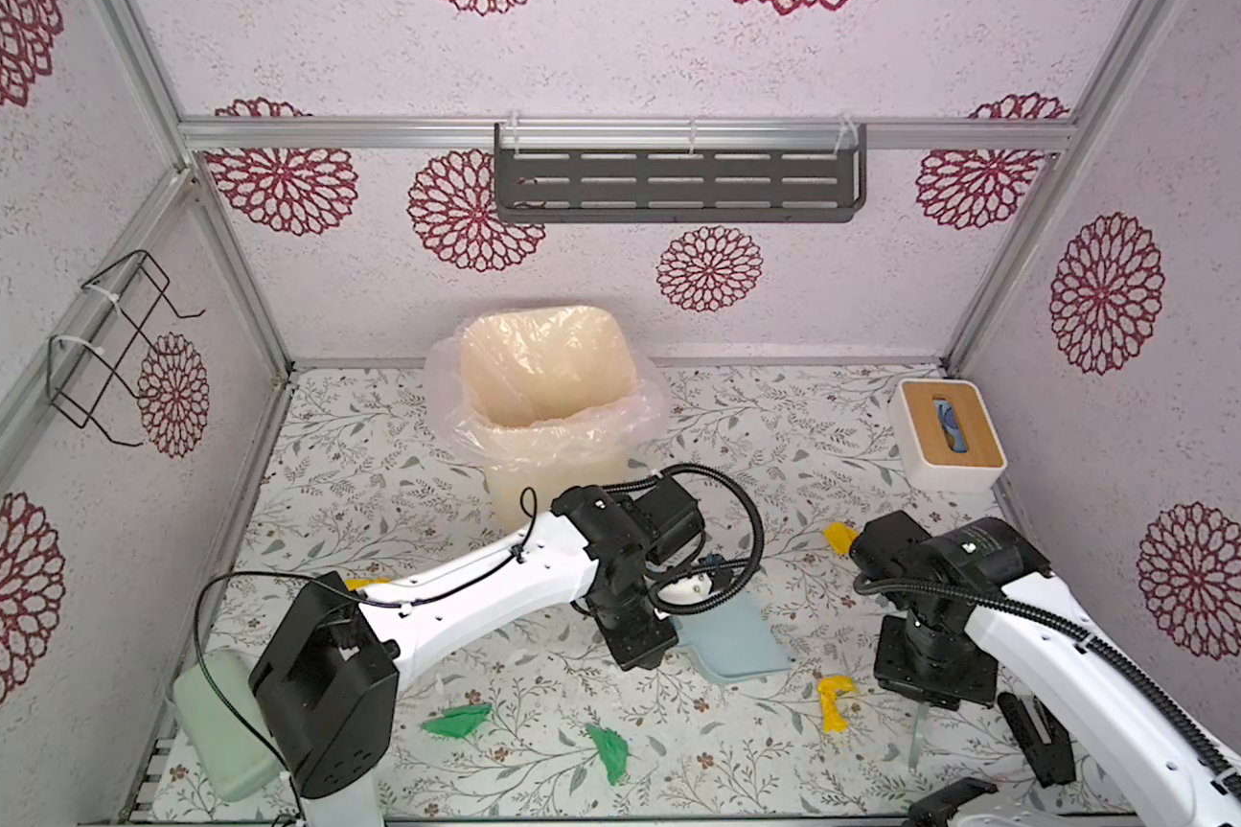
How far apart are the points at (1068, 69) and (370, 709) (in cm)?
107.9
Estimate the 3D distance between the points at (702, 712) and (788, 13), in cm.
84.3
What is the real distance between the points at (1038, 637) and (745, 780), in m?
0.442
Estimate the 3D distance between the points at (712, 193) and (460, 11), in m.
0.378
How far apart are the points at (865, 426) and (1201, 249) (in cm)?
47.2
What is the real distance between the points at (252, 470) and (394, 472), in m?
0.248
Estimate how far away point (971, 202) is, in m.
1.058
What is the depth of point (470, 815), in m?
0.799
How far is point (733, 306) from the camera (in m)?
1.202
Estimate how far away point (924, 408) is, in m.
1.119
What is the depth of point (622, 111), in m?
0.937
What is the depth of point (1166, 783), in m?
0.422
